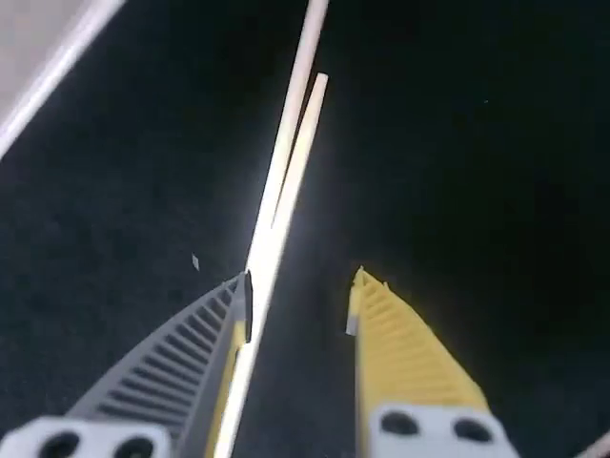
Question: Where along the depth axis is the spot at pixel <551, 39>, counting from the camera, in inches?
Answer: 5.9 inches

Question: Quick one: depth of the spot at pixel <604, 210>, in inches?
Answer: 6.4 inches

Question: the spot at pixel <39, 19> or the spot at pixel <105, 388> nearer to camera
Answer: The spot at pixel <105, 388>

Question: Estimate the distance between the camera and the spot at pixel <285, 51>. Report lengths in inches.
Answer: 6.2 inches

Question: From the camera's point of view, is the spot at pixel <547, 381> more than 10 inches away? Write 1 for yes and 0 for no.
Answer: 0

